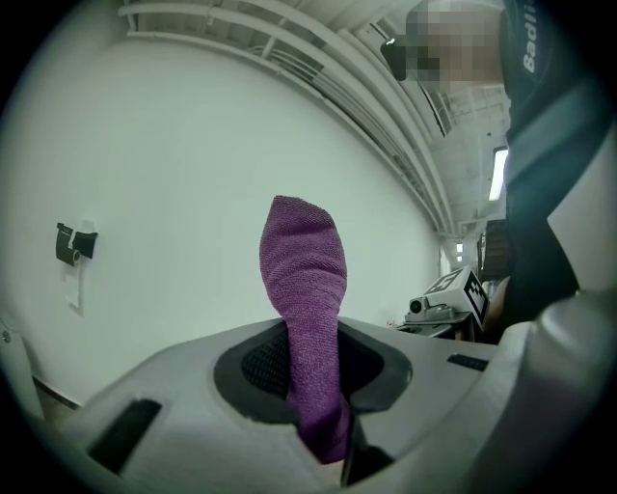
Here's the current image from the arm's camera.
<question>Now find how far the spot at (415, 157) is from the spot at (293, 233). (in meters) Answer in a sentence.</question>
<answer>The estimated distance from the spot at (415, 157) to the spot at (293, 233) is 1.914 meters.</answer>
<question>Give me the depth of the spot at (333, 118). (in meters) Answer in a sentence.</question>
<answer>The spot at (333, 118) appears at a camera distance of 1.045 meters.</answer>
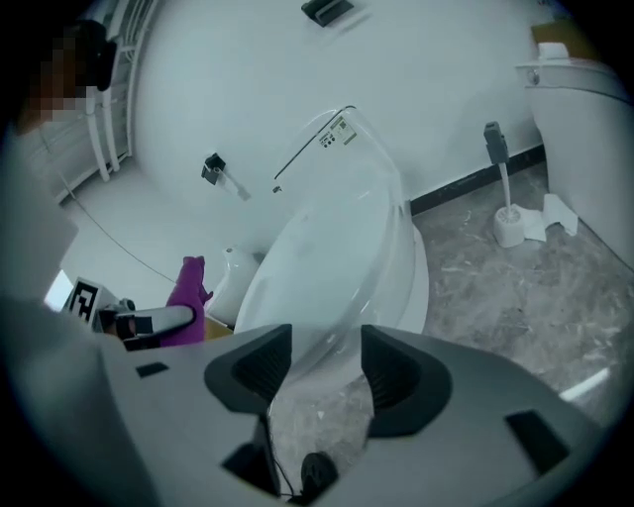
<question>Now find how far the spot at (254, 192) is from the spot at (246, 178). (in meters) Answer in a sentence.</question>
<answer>The estimated distance from the spot at (254, 192) to the spot at (246, 178) is 0.110 meters.</answer>
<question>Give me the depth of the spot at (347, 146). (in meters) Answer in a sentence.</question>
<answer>The spot at (347, 146) appears at a camera distance of 0.374 meters.</answer>
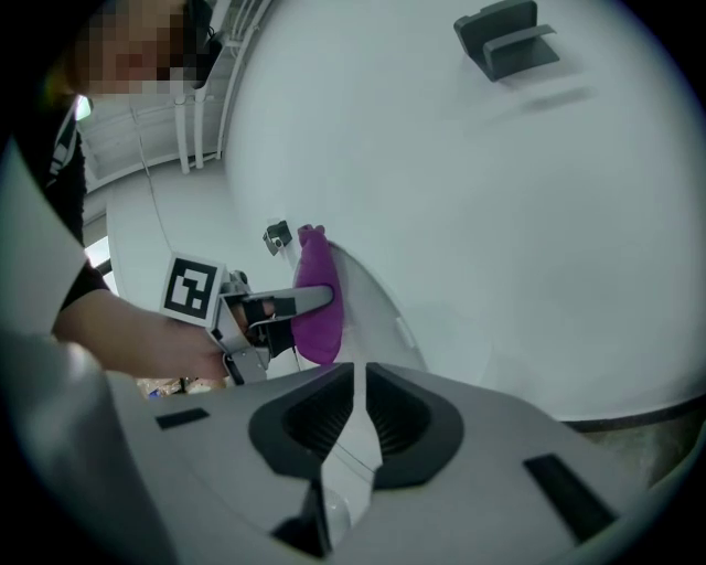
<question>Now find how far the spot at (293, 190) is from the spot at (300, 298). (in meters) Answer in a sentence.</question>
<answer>The estimated distance from the spot at (293, 190) to the spot at (300, 298) is 0.707 meters.</answer>
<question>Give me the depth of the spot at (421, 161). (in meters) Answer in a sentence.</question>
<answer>The spot at (421, 161) appears at a camera distance of 0.315 meters.</answer>
